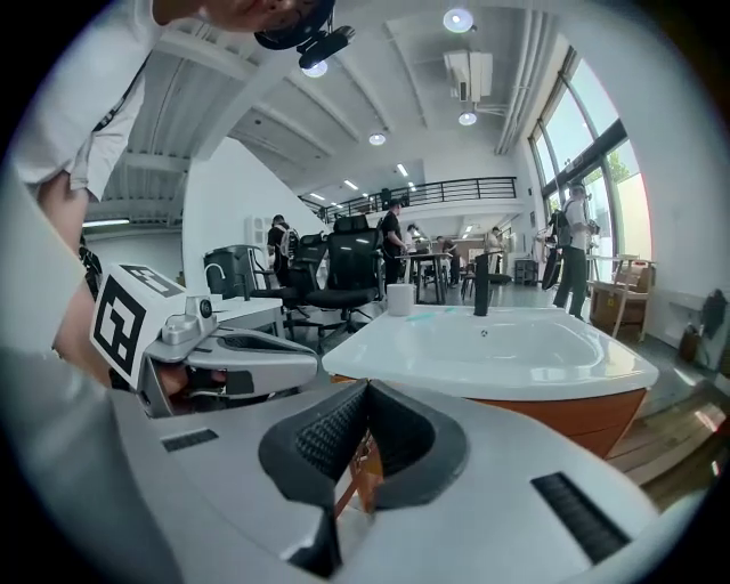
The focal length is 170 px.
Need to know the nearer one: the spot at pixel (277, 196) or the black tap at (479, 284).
the black tap at (479, 284)
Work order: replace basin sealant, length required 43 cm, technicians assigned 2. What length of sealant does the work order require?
43 cm
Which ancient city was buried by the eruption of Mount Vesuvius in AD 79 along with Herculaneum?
Pompeii
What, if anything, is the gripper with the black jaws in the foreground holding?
The gripper in the foreground does not appear to be holding anything.
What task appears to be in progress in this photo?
A person appears to be operating hand-held grippers at a white washbasin, although the exact task is not clear.
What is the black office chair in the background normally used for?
It is normally used for sitting on, typically while working at a desk.
